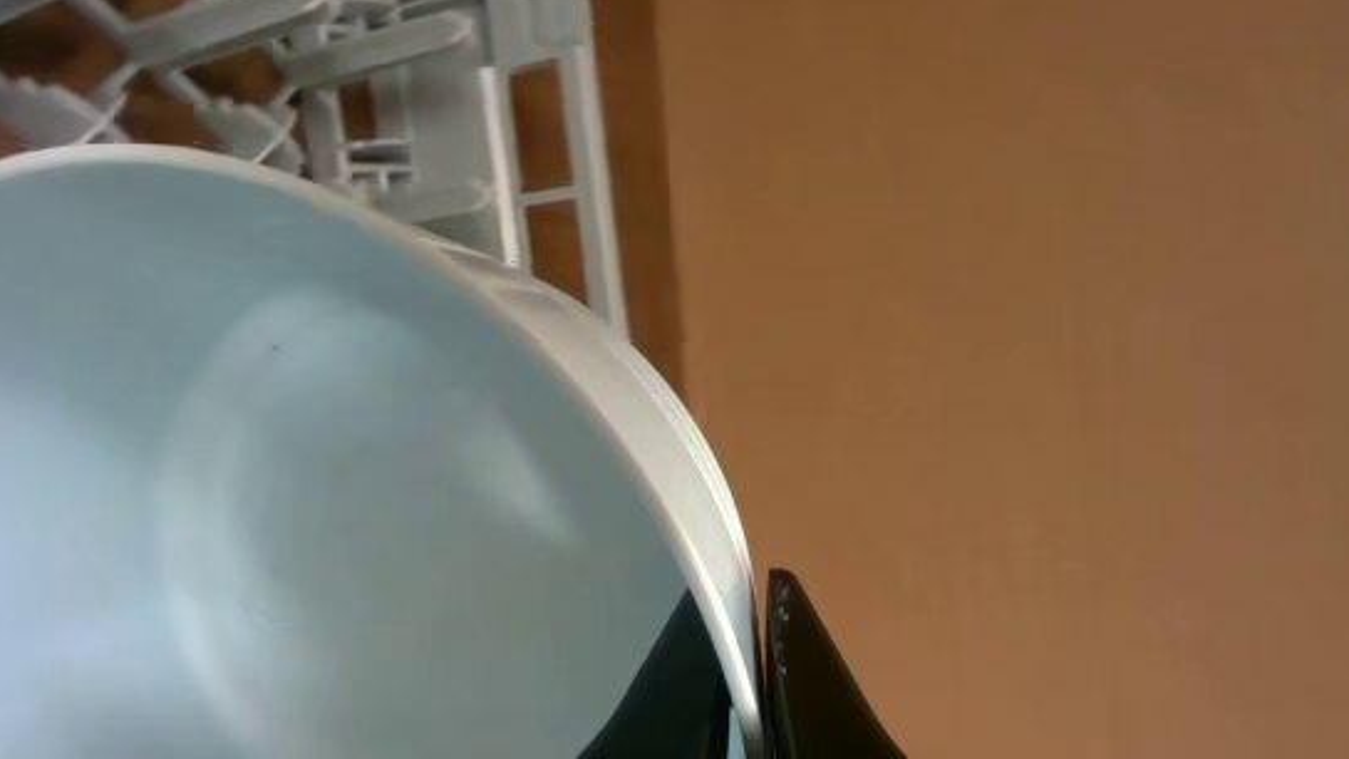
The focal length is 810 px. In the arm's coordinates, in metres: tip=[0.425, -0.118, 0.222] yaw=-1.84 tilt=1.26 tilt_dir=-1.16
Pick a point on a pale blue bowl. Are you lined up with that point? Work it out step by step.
Pale blue bowl: pixel (278, 484)
Spot straight below the gripper: (333, 574)
Error right in the picture ~ -0.006 m
Error up in the picture ~ 0.013 m
Picture right, in the arm's axes = (cos(yaw), sin(yaw)) = (cos(-1.84), sin(-1.84)) = (-0.266, -0.964)
Picture up, in the arm's axes = (-sin(yaw), cos(yaw)) = (0.964, -0.266)
Move = error right * picture right + error up * picture up = -0.006 * (-0.266, -0.964) + 0.013 * (0.964, -0.266) = (0.014, 0.002) m
Target = tip + move = (0.425, -0.118) + (0.014, 0.002) = (0.439, -0.116) m
Length of the move = sqrt(0.014**2 + 0.002**2) = 0.014 m
Lined up (within 0.02 m)? 0.014 < 0.02, so yes
